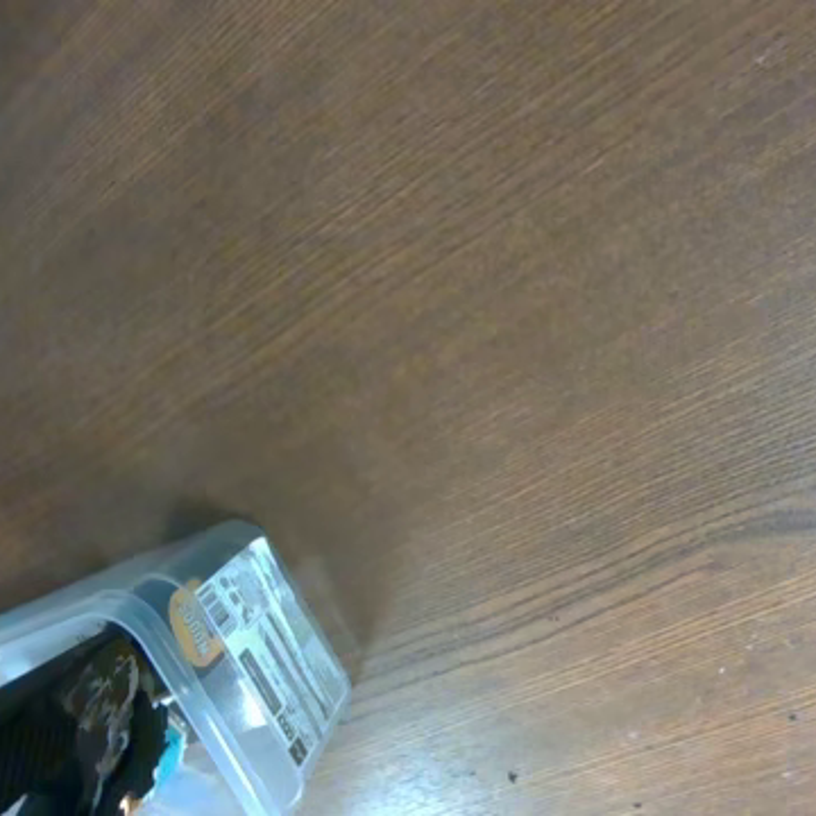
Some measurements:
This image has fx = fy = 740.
lateral move to align with the container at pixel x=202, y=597 (inches) = left by 4.5
gripper approach offset of the container (inches) = 6.3
